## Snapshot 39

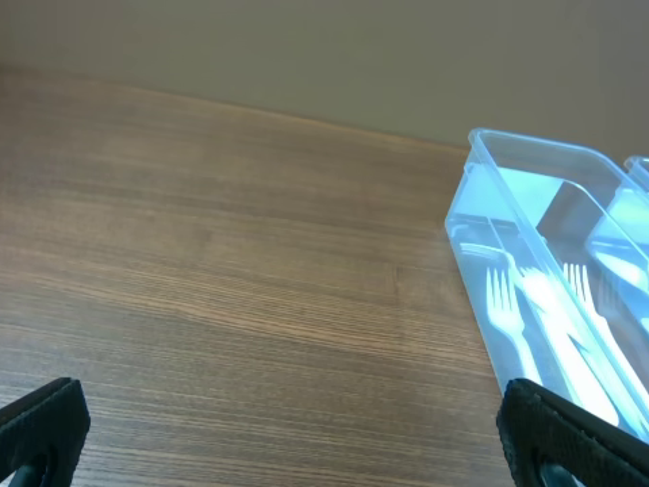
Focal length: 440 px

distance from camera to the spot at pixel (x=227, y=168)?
464 mm
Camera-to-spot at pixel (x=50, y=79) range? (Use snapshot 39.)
553 mm
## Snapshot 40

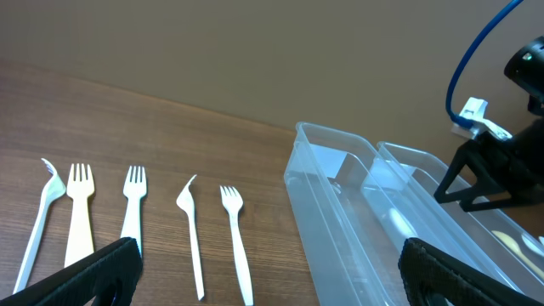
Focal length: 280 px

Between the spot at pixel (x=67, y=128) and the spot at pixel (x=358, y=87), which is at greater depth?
The spot at pixel (x=358, y=87)
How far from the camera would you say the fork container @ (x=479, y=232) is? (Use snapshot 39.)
377 mm
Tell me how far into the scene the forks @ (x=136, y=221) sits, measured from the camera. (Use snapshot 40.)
300 mm
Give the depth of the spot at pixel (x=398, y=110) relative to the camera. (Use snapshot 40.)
660 mm
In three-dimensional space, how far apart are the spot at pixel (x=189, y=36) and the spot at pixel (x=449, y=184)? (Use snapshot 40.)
504 mm
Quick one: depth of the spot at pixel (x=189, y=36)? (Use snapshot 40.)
531 mm
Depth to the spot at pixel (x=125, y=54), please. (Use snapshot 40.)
538 mm
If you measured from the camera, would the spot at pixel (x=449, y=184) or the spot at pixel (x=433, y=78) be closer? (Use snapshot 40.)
The spot at pixel (x=449, y=184)
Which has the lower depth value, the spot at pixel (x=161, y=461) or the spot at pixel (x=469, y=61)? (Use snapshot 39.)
The spot at pixel (x=161, y=461)
